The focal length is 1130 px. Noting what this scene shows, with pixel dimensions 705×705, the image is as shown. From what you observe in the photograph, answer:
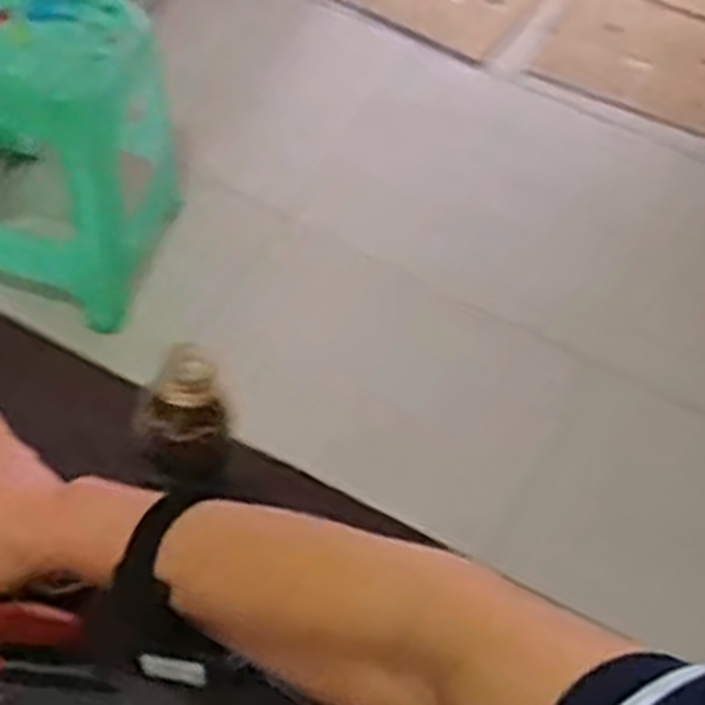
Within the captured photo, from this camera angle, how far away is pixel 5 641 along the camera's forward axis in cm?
72.0

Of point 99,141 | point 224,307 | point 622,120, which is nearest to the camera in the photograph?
point 99,141

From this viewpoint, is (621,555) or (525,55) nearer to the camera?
(621,555)

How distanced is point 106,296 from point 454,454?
71.7cm

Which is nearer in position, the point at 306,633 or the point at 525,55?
the point at 306,633

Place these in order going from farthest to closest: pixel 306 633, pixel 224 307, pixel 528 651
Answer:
pixel 224 307 → pixel 306 633 → pixel 528 651

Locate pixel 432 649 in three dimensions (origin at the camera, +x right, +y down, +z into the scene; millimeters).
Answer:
(31, 115, 436)

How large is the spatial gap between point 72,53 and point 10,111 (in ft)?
0.45

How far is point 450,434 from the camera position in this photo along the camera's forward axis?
206.7cm

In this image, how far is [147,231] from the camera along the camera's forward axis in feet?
6.46

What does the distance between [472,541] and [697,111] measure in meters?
1.08

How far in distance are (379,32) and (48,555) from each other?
79.53 inches

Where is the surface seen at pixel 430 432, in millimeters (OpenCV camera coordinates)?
(138, 146, 2070)

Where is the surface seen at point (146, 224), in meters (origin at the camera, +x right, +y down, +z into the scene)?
(-0.362, -0.224, 1.969)

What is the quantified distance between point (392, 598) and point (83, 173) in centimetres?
131.1

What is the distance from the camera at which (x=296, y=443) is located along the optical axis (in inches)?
80.61

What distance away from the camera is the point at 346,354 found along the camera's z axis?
2.00m

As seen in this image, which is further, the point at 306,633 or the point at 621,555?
the point at 621,555

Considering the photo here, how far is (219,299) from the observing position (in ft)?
6.45

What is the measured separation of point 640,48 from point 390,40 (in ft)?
1.85

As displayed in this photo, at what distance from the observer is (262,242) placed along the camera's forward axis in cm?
197.4

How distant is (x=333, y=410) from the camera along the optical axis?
2045mm

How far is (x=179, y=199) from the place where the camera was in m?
1.99
